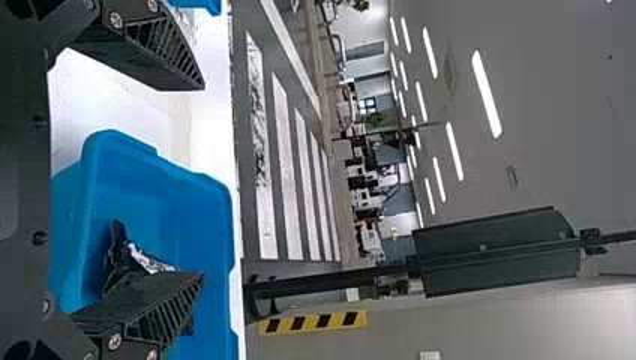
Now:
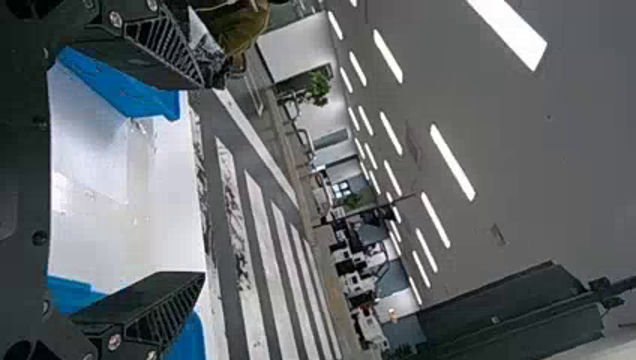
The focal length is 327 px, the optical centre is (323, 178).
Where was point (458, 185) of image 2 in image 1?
[486, 120]
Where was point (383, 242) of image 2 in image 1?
[398, 165]
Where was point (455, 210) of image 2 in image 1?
[476, 145]
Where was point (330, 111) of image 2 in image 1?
[370, 19]
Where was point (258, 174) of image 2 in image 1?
[286, 79]
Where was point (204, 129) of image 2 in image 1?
[236, 22]
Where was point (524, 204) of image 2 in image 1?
[548, 150]
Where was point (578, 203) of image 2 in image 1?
[603, 157]
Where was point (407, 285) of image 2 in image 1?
[413, 209]
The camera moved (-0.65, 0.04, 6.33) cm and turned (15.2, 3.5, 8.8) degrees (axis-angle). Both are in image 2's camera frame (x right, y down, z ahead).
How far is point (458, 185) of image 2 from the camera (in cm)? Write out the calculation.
In image 1: (486, 120)
Lens distortion: small
Corrected for the turn = (486, 120) rotated by (-15.2, -3.5, -8.8) degrees = (455, 186)
Shift in x = 455 − 458 = -3 px, too small to triangulate
Estimated depth ≈ 485.2 cm
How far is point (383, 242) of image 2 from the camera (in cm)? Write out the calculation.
In image 1: (398, 165)
Lens distortion: small
Corrected for the turn = (398, 165) rotated by (-15.2, -3.5, -8.8) degrees = (382, 242)
Shift in x = 382 − 383 = -1 px, too small to triangulate
Estimated depth ≈ 917.5 cm
